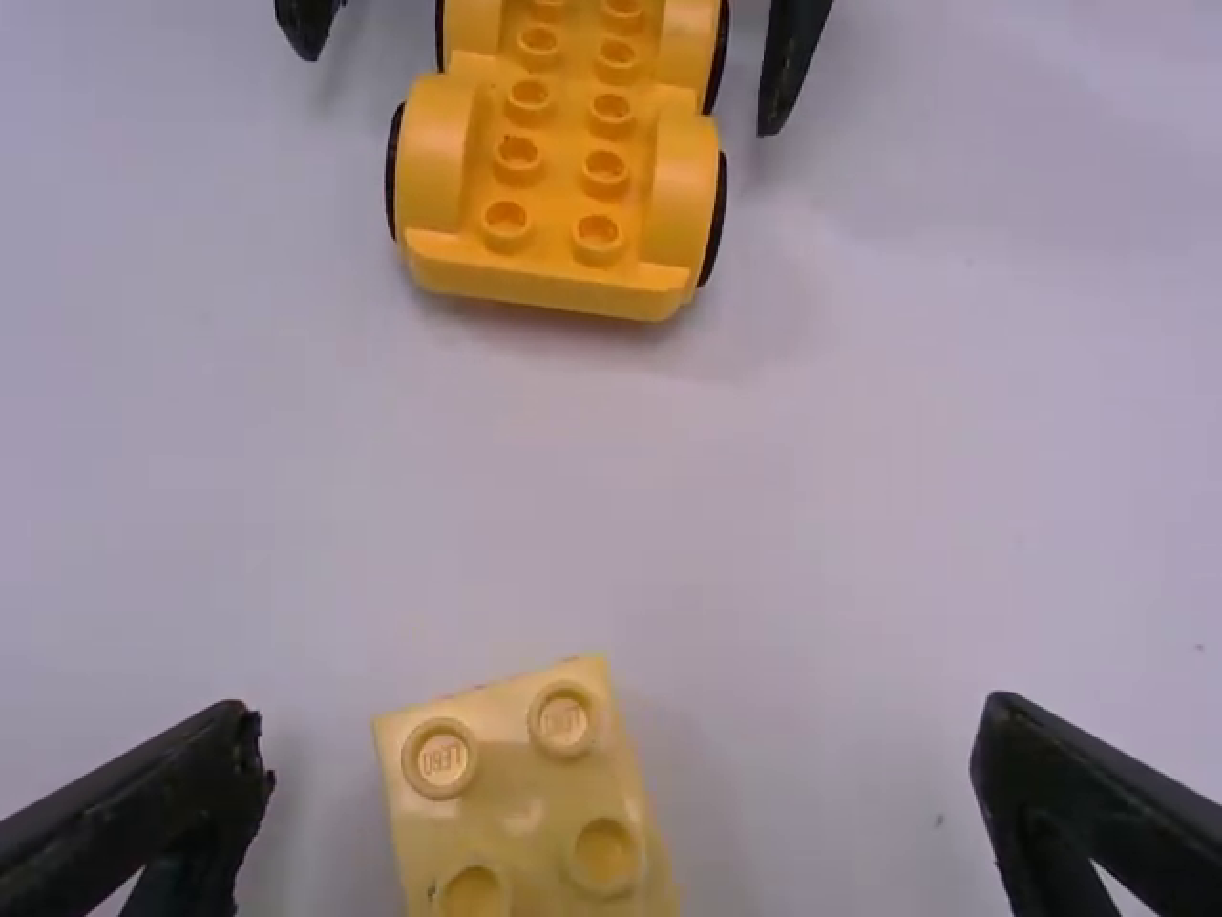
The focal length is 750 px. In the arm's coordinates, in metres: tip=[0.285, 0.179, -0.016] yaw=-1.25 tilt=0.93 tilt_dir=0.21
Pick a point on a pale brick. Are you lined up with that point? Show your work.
Pale brick: at (516, 772)
Going straight down, the gripper lands at: (614, 746)
Error right in the image ~ -0.013 m
Error up in the image ~ -0.003 m
Image right, in the arm's axes = (cos(yaw), sin(yaw)) = (cos(-1.25), sin(-1.25)) = (0.315, -0.949)
Image up, in the arm's axes = (-sin(yaw), cos(yaw)) = (0.949, 0.315)
Move = error right * image right + error up * image up = -0.013 * (0.315, -0.949) + (-0.003) * (0.949, 0.315) = (-0.007, 0.011) m
Target = tip + move = (0.285, 0.179) + (-0.007, 0.011) = (0.278, 0.190) m
Length of the move = sqrt((-0.007)**2 + 0.011**2) = 0.013 m
Lined up (within 0.02 m)? 0.013 < 0.02, so yes
